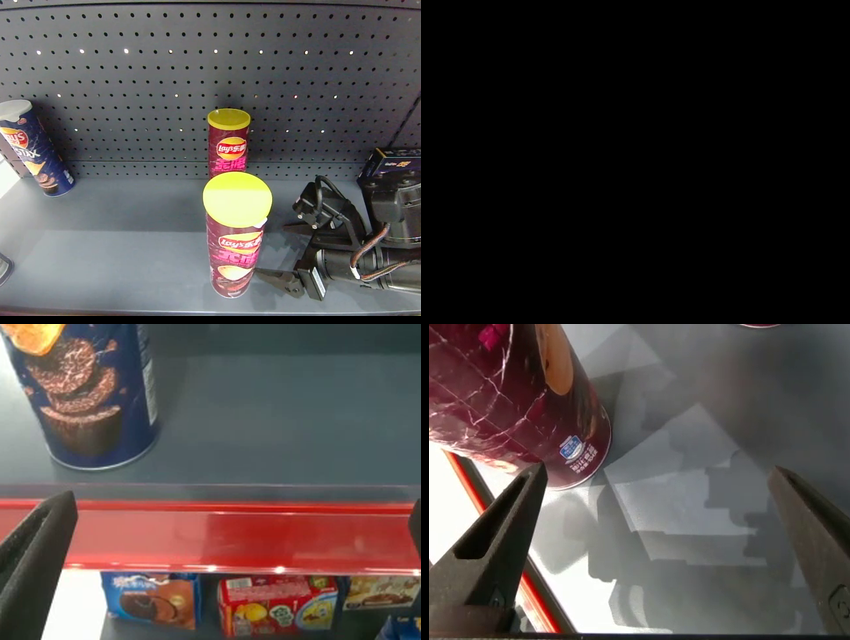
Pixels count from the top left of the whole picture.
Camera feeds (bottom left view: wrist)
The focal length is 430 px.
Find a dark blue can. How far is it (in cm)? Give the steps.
Location: (84, 384)
Opposite edges: (22, 384), (150, 368)
Size in pixels = sqrt((150 - 22)**2 + (384 - 368)**2) = 129 px
Physical size ~ 6.0 cm
Distance = focal length * physical size / size in pixels = 430 * 6.0 / 129 = 20.0 cm
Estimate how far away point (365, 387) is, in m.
0.265
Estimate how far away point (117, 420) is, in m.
0.206
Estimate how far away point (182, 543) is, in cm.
22.0
